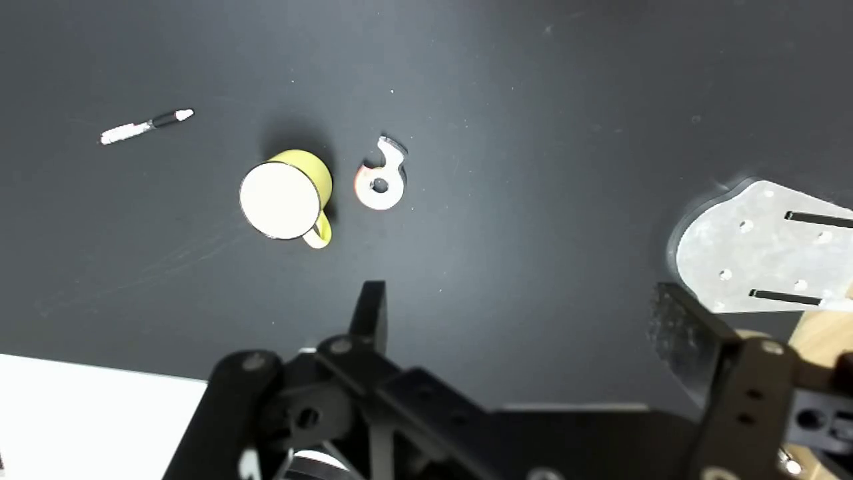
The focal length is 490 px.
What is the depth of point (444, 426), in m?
0.08
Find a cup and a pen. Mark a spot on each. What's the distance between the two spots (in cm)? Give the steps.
Cup: at (285, 187), depth: about 55.1 cm
Pen: at (128, 131), depth: about 62.6 cm
Offset in the image plane: about 23.7 cm
Depth offset = 62.6 - 55.1 = 7.5 cm
Total distance = sqrt(offset in the image plane^2 + depth offset^2) = sqrt(23.7^2 + 7.5^2) = 24.9 cm
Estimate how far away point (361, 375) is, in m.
0.10
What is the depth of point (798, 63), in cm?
55.7
